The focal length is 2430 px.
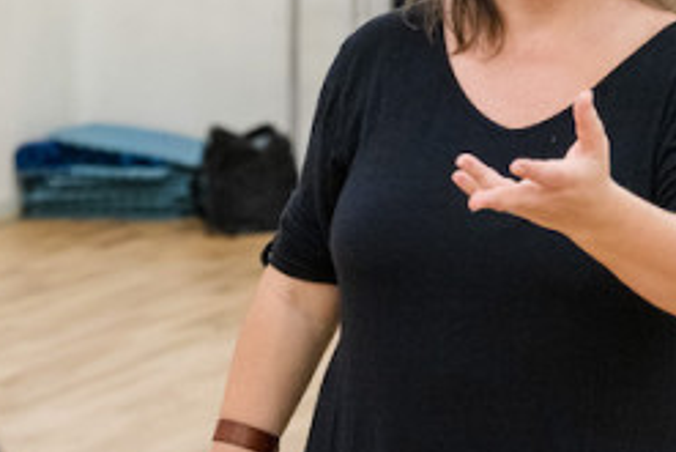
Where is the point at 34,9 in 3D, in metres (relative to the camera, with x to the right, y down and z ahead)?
(-0.41, -0.29, 3.27)

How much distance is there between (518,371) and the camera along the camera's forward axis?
1.92 meters

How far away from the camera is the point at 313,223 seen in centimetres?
209

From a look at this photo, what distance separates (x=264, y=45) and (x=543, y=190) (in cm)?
147

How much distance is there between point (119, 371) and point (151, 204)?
28 cm

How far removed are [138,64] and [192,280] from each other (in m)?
0.30

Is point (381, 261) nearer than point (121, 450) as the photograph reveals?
Yes

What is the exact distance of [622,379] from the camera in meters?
1.92

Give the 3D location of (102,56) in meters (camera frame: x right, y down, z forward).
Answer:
(-0.31, -0.23, 3.23)

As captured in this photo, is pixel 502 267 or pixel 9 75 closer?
pixel 502 267

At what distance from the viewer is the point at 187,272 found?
3213 millimetres

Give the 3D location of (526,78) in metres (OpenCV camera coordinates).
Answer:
(0.16, -0.12, 2.00)

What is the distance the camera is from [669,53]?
1.99 m

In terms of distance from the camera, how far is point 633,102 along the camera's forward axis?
196 cm

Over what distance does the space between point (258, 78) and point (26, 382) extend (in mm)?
640

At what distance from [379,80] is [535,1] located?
149 millimetres

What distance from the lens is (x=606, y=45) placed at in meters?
2.01

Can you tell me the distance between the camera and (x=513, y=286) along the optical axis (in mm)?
1913

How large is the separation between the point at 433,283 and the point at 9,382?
1.63m

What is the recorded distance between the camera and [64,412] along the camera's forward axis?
339 cm
